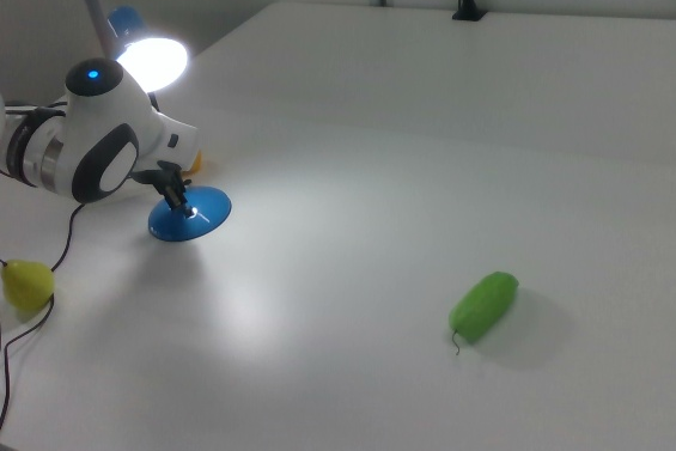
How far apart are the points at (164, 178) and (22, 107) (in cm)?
22.5
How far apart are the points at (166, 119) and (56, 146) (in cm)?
17.7
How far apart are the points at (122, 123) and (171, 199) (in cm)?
22.6
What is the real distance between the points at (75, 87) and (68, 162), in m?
0.092
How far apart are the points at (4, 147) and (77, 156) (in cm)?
9.8
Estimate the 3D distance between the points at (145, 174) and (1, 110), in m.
0.353
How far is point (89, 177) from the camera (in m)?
0.891
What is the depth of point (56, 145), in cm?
89.3
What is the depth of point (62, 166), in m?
0.886
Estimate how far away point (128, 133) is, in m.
0.931
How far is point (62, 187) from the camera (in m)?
0.896
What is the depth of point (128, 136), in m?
0.930
